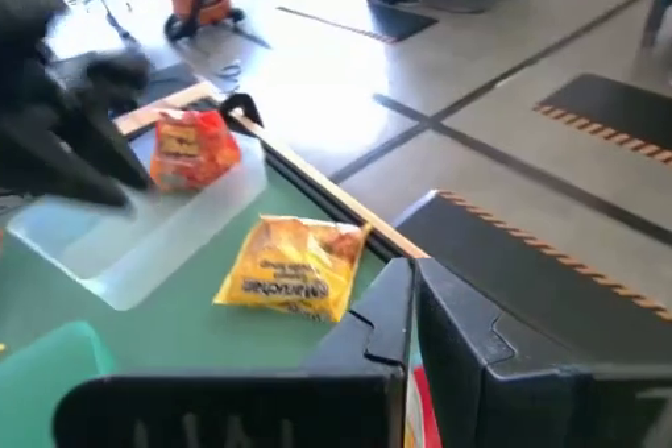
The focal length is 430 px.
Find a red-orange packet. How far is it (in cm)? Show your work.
Pixel: (191, 152)
Opposite edges: (154, 150), (239, 150)
Apparent span = 239 - 154 = 85 px
Actual span ≈ 12.2 cm
Distance = focal length · actual span / apparent span = 430 · 12.2 / 85 = 61.7 cm
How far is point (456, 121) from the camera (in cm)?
223.7
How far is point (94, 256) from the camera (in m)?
0.532
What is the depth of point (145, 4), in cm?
426.4
